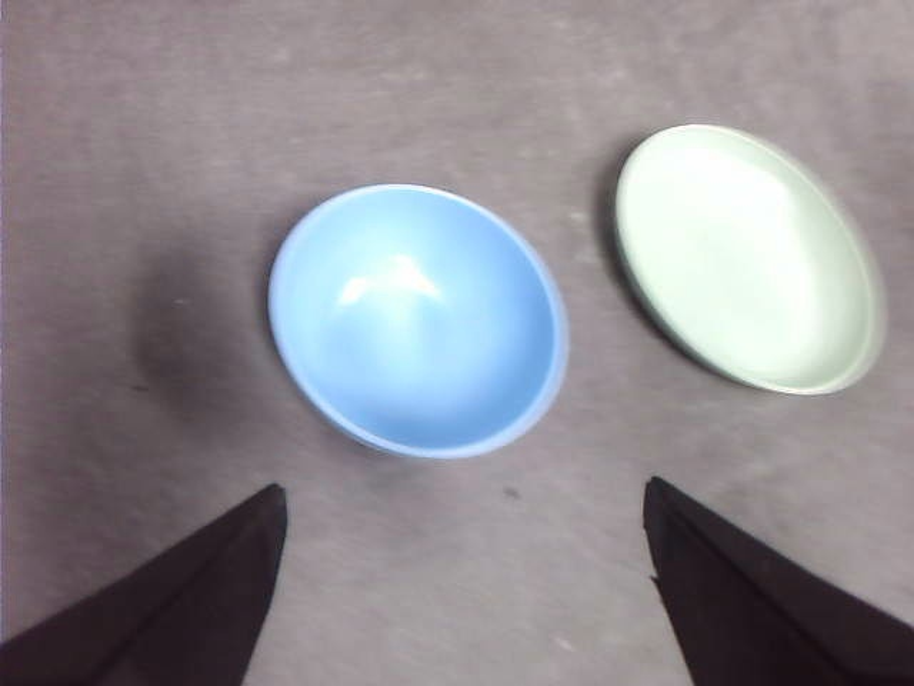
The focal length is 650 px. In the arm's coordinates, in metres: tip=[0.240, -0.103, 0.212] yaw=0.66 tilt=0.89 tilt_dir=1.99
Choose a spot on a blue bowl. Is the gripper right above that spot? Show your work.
Blue bowl: pixel (416, 319)
Where the gripper would land: (348, 612)
Error right in the image ~ 0.022 m
Error up in the image ~ 0.144 m
Image right, in the arm's axes = (cos(yaw), sin(yaw)) = (cos(0.66), sin(0.66)) = (0.790, 0.613)
Image up, in the arm's axes = (-sin(yaw), cos(yaw)) = (-0.613, 0.790)
Move = error right * image right + error up * image up = 0.022 * (0.790, 0.613) + 0.144 * (-0.613, 0.790) = (-0.071, 0.127) m
Goal = tip + move = (0.240, -0.103) + (-0.071, 0.127) = (0.169, 0.024) m
Distance to move = sqrt((-0.071)**2 + 0.127**2) = 0.145 m
Lined up (within 0.02 m)? 0.145 >= 0.02, so no
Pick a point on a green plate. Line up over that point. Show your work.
Green plate: pixel (746, 257)
Where the gripper would land: (348, 612)
Error right in the image ~ 0.252 m
Error up in the image ~ 0.232 m
Image right, in the arm's axes = (cos(yaw), sin(yaw)) = (cos(0.66), sin(0.66)) = (0.790, 0.613)
Image up, in the arm's axes = (-sin(yaw), cos(yaw)) = (-0.613, 0.790)
Move = error right * image right + error up * image up = 0.252 * (0.790, 0.613) + 0.232 * (-0.613, 0.790) = (0.057, 0.338) m
Goal = tip + move = (0.240, -0.103) + (0.057, 0.338) = (0.297, 0.235) m
Distance to move = sqrt(0.057**2 + 0.338**2) = 0.343 m
Lined up before the move (within 0.02 m)? 0.343 >= 0.02, so no
